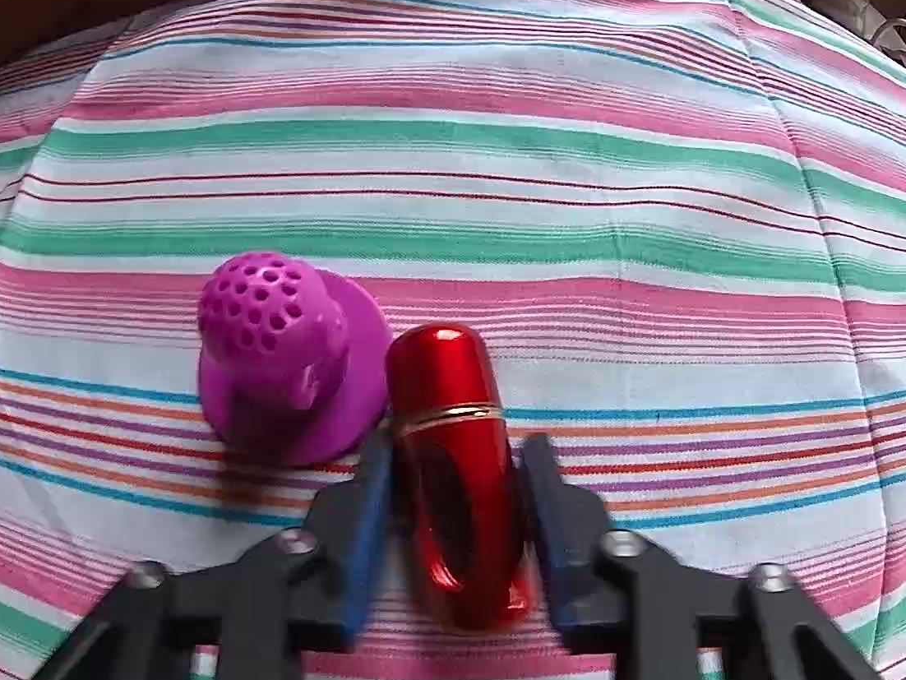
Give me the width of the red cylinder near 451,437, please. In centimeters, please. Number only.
2.2
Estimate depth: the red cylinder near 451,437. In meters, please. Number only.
0.103
